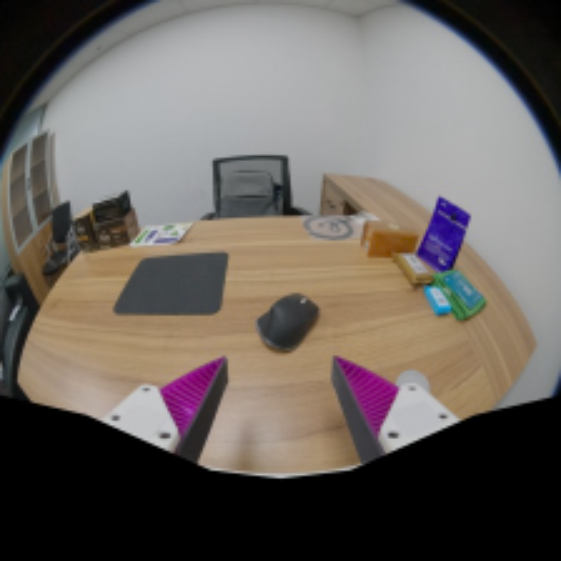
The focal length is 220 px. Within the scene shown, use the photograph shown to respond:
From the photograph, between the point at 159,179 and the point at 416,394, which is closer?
the point at 416,394

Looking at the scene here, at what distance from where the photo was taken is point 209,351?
1.063 ft

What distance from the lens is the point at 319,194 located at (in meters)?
1.810

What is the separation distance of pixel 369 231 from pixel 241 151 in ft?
4.755

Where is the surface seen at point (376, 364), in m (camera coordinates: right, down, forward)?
(0.153, 0.135, 0.307)

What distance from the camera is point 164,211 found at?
1.736 metres

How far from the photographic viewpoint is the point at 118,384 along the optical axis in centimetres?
24.9

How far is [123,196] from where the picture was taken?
52.0 centimetres

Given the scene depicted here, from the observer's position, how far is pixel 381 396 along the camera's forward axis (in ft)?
0.322

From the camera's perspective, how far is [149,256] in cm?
53.6

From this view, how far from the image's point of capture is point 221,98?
120.2 cm

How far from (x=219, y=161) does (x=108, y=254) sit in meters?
0.794

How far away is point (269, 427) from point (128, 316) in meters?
0.341

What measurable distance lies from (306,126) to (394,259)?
1.479m

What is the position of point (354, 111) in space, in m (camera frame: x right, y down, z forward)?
(0.614, -1.404, 1.339)

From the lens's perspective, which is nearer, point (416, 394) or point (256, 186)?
point (416, 394)

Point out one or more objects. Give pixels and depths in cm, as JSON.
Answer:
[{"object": "small teal packet", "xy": [454, 296], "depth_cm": 39.2}, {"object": "purple box", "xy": [447, 234], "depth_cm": 46.2}, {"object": "black office chair", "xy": [251, 186], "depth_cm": 101.8}, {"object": "dark grey mouse mat", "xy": [174, 284], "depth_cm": 44.6}, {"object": "wooden table", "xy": [276, 401], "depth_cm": 26.5}]

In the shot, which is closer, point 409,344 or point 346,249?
point 409,344
